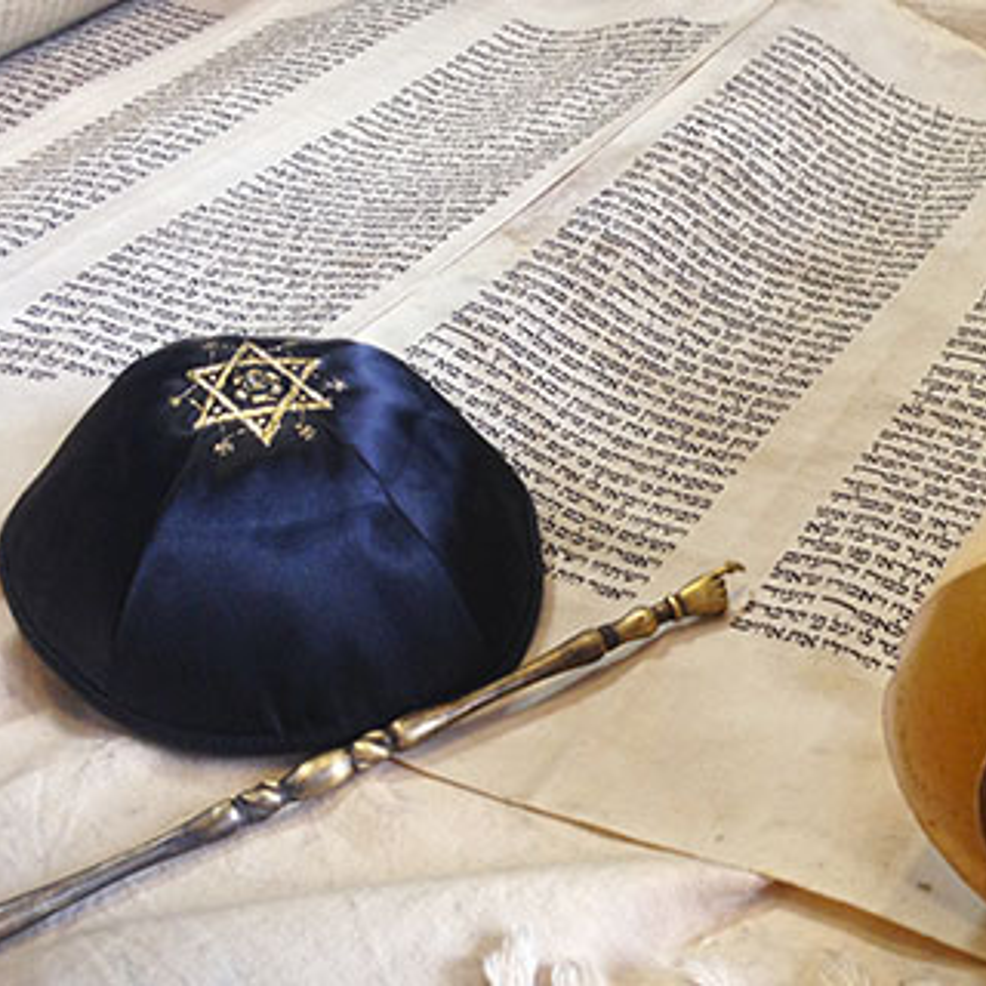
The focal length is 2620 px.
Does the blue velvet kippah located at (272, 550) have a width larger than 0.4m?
No
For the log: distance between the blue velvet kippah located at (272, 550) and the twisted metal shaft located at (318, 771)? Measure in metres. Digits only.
0.069
